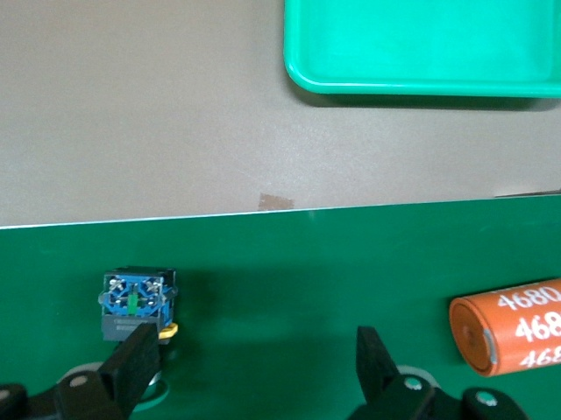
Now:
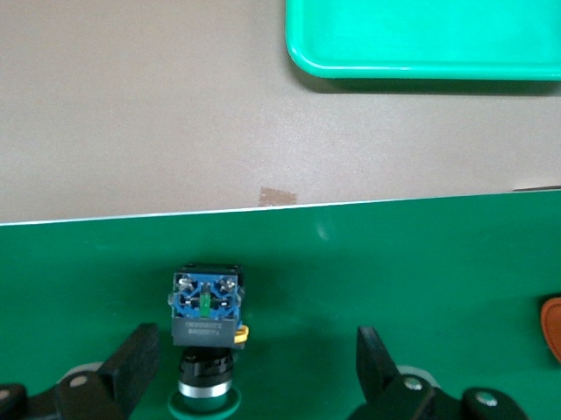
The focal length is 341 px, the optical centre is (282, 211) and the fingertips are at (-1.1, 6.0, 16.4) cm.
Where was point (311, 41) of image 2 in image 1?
[307, 59]
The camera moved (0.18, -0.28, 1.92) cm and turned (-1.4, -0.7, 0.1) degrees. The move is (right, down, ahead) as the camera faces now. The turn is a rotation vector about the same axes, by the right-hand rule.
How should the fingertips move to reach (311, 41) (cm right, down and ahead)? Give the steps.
Same point in image 1: (307, 59)
Lens distortion: small
Corrected for the turn = (307, 59) rotated by (1.4, 0.7, -0.1) degrees = (311, 49)
Parallax in y = 49 - 41 = 8 px, too small to triangulate
Depth: about 25.9 cm
Right of the camera: about 2.2 cm
Down from the camera: about -13.1 cm
Offset = (right, down, depth) - fingertips = (2.2, -13.1, 25.9) - (-1.1, 6.0, 16.4) = (3.3, -19.1, 9.5) cm
Between the fingers? no
